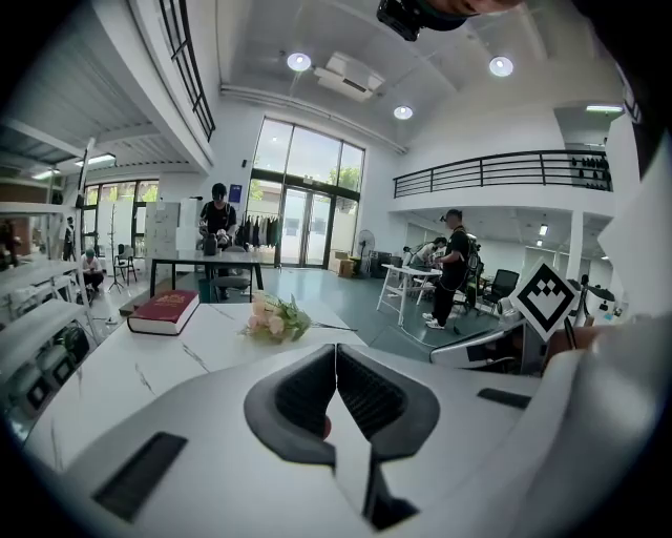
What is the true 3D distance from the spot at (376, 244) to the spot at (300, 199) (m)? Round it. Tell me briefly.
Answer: Around 3.0 meters.
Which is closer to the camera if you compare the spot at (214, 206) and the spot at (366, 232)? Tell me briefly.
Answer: Going with the spot at (214, 206).
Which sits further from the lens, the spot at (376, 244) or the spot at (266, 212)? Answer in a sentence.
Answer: The spot at (376, 244) is farther.
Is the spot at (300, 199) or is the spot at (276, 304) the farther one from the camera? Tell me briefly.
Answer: the spot at (300, 199)
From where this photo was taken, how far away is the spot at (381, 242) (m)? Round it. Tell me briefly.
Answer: Looks like 5.8 meters.
